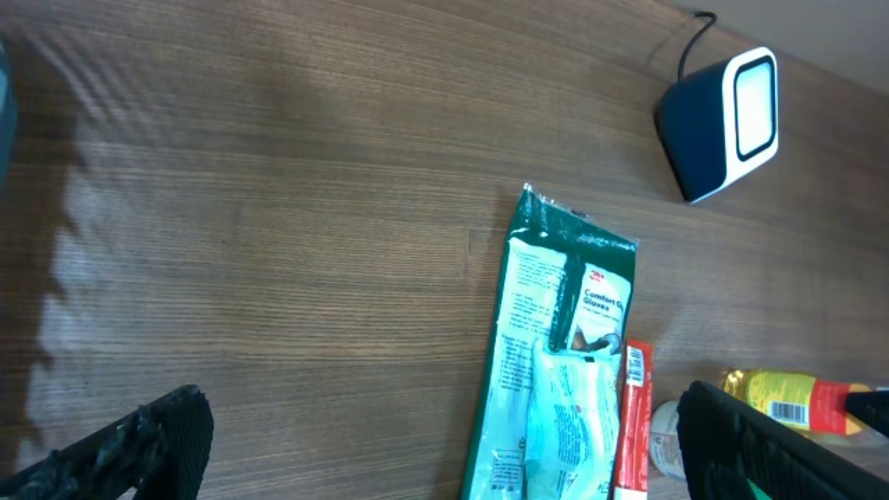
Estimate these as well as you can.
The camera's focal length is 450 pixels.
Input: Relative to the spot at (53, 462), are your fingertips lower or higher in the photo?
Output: Higher
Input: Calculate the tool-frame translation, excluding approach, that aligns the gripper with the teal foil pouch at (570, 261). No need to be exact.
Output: 10 centimetres right, 10 centimetres down
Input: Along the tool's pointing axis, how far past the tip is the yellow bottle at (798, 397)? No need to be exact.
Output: Approximately 22 centimetres
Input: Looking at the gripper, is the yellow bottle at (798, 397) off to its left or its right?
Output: Right
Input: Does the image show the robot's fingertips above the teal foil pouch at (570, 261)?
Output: No
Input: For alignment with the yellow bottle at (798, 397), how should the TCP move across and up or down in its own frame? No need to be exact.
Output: 31 centimetres right, 21 centimetres down
